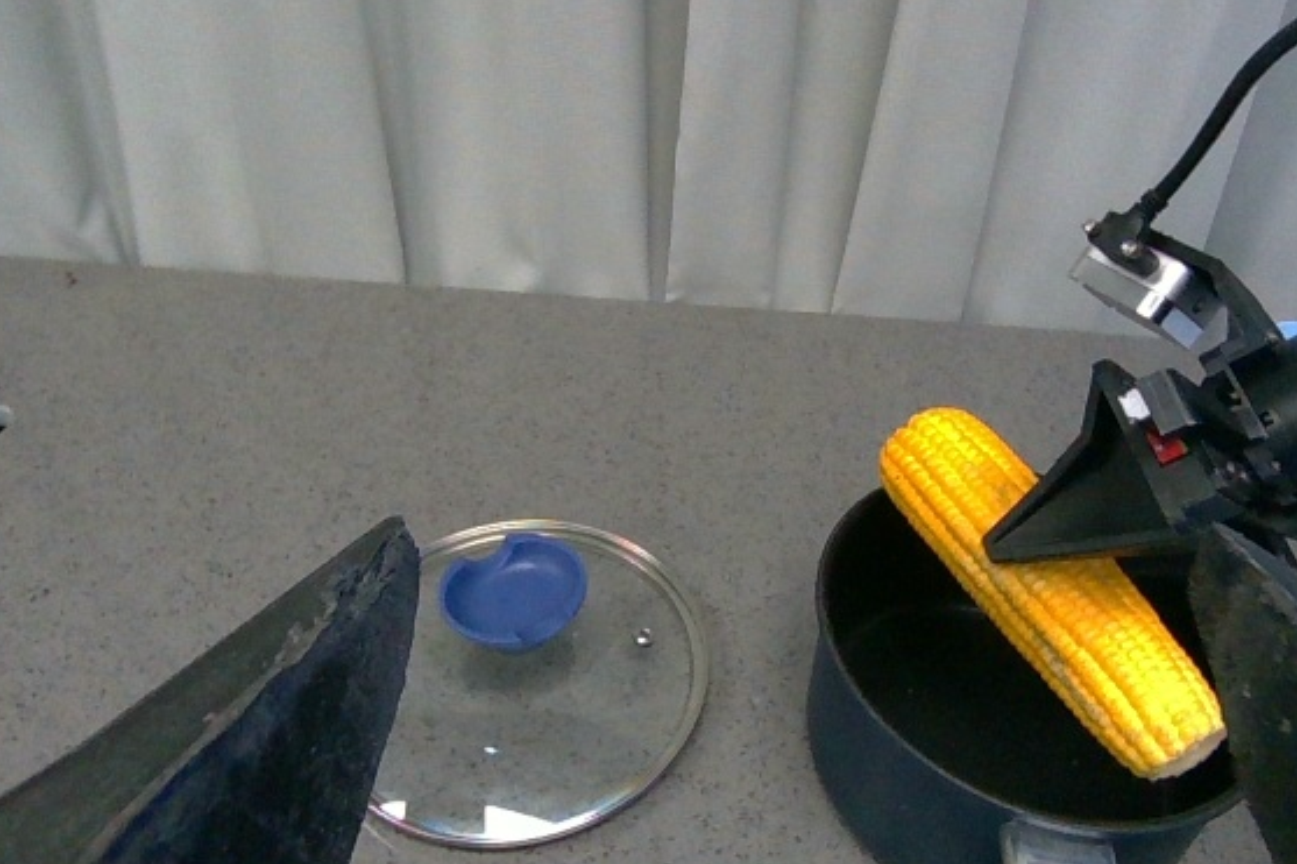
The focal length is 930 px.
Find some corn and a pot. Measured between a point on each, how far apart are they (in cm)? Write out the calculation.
Corn: at (1076, 618), depth ~ 30.2 cm
Pot: at (1016, 820), depth ~ 29.3 cm
Difference in the image plane ~ 6.6 cm
Depth difference = 30.2 - 29.3 = 0.9 cm
Total distance = sqrt(difference in the image plane**2 + depth difference**2) = sqrt(6.6**2 + 0.9**2) = 6.7 cm
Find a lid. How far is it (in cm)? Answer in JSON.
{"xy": [555, 695], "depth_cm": 40.9}
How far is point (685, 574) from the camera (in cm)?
47.9
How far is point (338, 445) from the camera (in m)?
0.542
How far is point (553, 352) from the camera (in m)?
0.637
